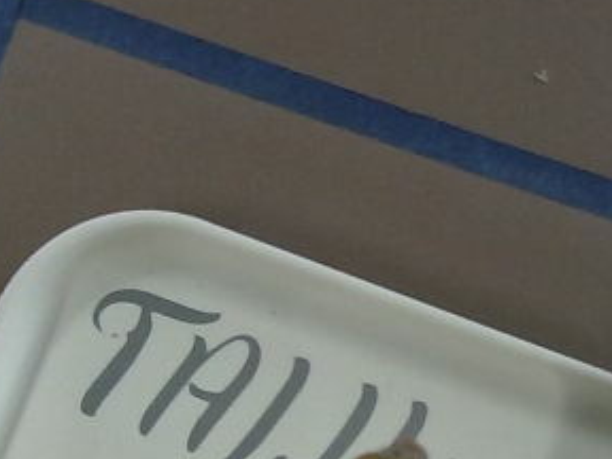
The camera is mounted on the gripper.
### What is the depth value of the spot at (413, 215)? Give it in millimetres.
approx. 234 millimetres

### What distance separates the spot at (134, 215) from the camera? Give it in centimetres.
approx. 21.8 centimetres

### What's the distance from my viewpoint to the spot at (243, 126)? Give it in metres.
approx. 0.236 metres

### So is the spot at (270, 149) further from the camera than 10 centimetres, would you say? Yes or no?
yes

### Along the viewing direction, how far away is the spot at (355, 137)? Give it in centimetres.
approx. 23.8 centimetres

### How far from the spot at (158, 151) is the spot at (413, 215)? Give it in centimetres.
approx. 6.2 centimetres

